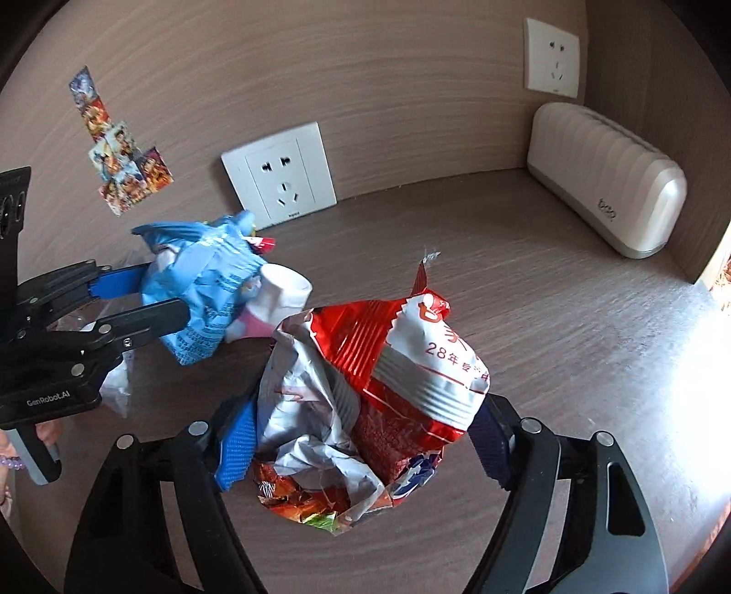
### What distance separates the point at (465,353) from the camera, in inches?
3.1

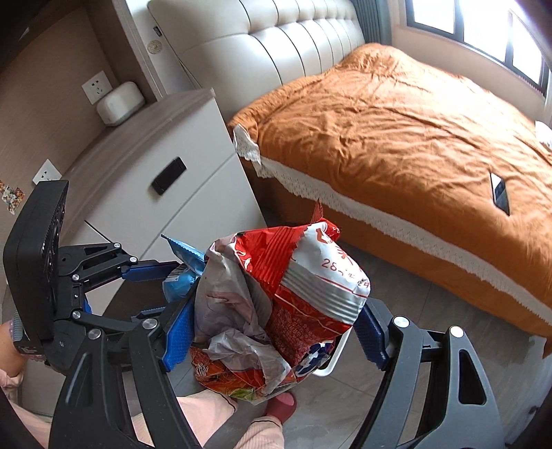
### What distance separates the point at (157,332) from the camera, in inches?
2.5

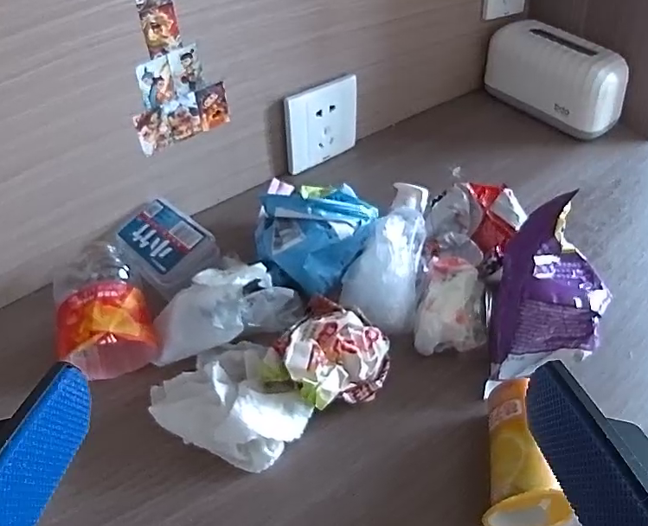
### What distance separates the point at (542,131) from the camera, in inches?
23.0

